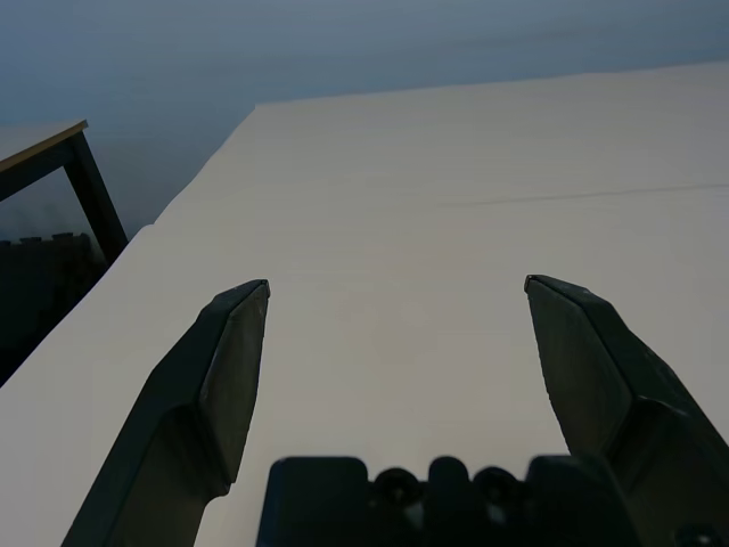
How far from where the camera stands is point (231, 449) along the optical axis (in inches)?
3.55

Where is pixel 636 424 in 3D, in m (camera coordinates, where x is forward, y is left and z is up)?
(0.077, -0.047, -0.026)

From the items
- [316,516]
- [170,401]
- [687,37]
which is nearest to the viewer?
[316,516]

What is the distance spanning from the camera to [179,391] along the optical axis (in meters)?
0.078

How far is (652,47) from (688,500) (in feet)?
2.963

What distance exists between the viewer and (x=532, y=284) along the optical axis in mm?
117

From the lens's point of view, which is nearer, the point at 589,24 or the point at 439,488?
the point at 439,488

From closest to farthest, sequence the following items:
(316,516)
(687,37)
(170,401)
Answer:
(316,516) < (170,401) < (687,37)

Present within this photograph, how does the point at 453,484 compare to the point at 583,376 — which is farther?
the point at 583,376

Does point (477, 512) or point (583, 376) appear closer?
point (477, 512)

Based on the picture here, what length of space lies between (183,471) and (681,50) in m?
0.959

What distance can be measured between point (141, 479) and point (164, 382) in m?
0.018

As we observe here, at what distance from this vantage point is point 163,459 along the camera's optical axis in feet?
0.239

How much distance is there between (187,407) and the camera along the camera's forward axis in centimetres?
7.6

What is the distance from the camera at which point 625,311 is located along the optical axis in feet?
0.920

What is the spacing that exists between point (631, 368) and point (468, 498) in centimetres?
4.2

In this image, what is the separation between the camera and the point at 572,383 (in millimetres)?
96

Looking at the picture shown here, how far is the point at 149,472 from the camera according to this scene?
0.068 meters

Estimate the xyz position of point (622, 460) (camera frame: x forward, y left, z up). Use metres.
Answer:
(0.081, -0.047, -0.034)

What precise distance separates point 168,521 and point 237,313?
4.2 cm

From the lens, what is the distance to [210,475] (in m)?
0.086

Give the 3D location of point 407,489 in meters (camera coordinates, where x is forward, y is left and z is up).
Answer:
(0.060, -0.006, -0.029)
